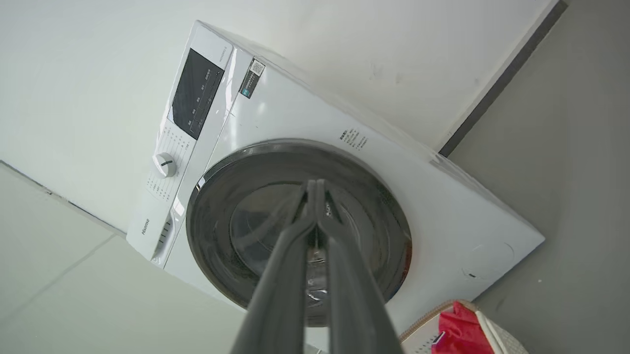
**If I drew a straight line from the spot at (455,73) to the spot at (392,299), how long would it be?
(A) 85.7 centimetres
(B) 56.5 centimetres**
(A) 85.7 centimetres

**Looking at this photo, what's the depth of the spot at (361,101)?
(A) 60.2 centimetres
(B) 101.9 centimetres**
(B) 101.9 centimetres

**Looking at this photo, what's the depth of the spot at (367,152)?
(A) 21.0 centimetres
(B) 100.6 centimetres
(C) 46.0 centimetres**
(C) 46.0 centimetres

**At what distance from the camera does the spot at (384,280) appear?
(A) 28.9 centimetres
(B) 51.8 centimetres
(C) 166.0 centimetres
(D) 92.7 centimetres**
(B) 51.8 centimetres

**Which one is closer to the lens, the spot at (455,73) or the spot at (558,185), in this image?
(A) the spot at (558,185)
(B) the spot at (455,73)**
(A) the spot at (558,185)

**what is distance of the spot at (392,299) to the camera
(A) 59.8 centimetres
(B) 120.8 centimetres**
(A) 59.8 centimetres

